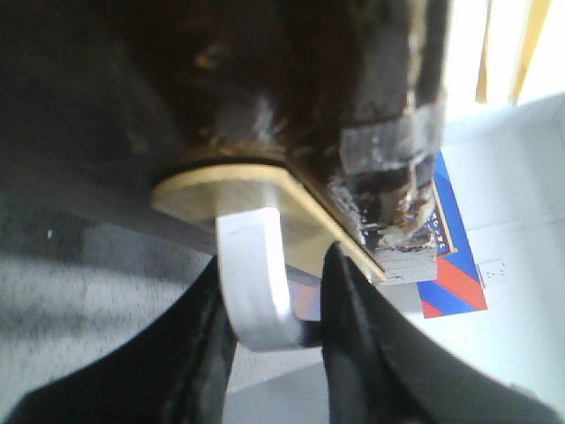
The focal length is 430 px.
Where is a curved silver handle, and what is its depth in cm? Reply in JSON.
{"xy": [251, 266], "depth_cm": 8.9}
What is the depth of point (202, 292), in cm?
9.6
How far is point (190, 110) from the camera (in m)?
0.066
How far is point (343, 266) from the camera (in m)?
0.112
